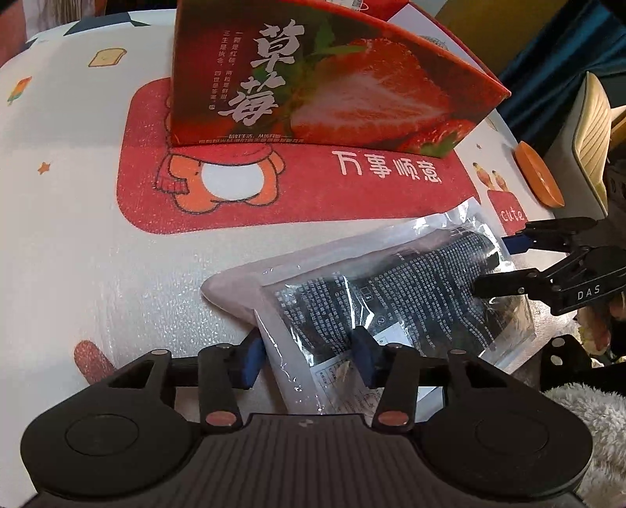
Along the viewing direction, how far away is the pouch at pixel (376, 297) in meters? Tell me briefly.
That's 0.180 m.

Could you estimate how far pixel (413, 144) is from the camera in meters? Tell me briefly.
Maybe 0.283 m.

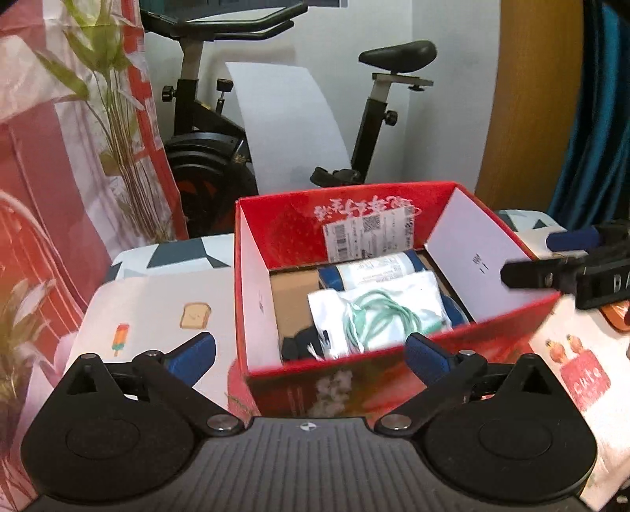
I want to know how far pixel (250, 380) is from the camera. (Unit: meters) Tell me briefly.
About 0.180 m.

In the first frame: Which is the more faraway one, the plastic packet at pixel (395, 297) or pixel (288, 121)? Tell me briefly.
Pixel (288, 121) is more distant.

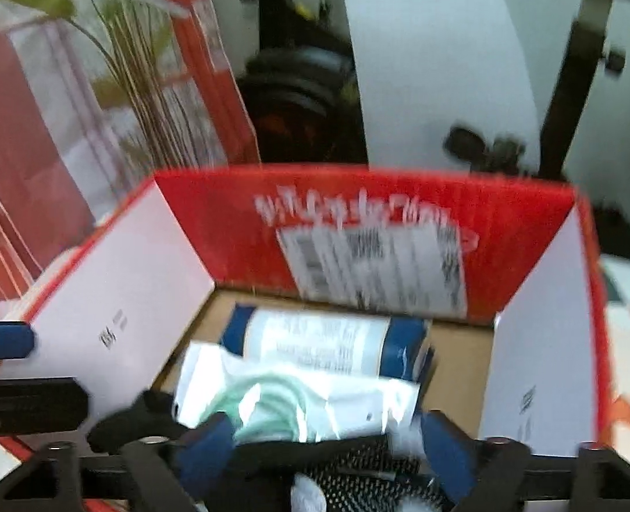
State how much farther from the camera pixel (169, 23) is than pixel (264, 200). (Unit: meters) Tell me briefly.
Close to 0.327 m.

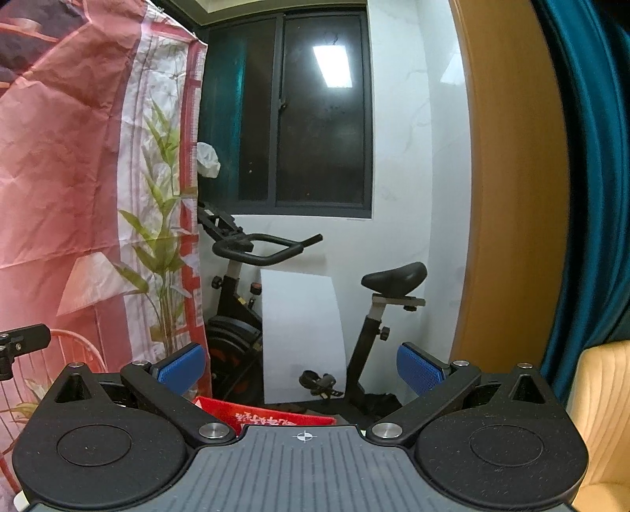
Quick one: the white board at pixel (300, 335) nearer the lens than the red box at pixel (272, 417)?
no

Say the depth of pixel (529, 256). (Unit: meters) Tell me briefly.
Close to 0.620 m.

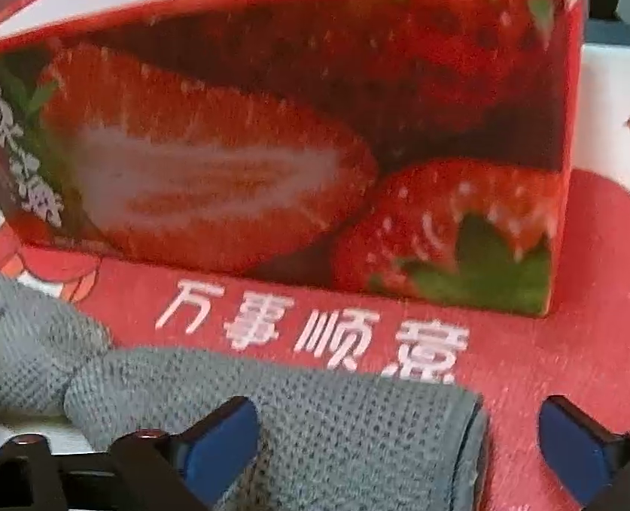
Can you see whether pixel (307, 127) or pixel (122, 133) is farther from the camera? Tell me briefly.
Pixel (122, 133).

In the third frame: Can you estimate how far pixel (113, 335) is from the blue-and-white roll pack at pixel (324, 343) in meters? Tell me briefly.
Close to 0.156 m.

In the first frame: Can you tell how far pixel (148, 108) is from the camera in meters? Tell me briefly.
0.204 m.

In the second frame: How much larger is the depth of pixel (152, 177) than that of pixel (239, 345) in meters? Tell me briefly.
Around 0.437 m deeper.

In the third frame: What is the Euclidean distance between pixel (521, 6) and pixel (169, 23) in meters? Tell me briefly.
Approximately 0.742 m.

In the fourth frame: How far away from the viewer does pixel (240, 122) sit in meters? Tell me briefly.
Estimated at 1.517 m.

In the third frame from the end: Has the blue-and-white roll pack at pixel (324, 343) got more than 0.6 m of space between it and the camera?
no

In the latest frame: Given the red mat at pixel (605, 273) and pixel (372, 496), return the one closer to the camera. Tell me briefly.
Pixel (372, 496) is nearer.

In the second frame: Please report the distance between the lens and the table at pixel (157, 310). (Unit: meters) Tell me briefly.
Close to 0.381 m.

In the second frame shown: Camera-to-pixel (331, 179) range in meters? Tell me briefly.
I'd estimate 0.772 m.

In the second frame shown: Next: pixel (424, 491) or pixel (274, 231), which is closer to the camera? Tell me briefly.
Should be pixel (424, 491).

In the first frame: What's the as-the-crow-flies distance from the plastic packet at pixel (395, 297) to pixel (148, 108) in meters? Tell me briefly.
Around 0.255 m.

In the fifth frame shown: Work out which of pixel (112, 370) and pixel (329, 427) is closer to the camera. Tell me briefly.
Pixel (329, 427) is nearer.

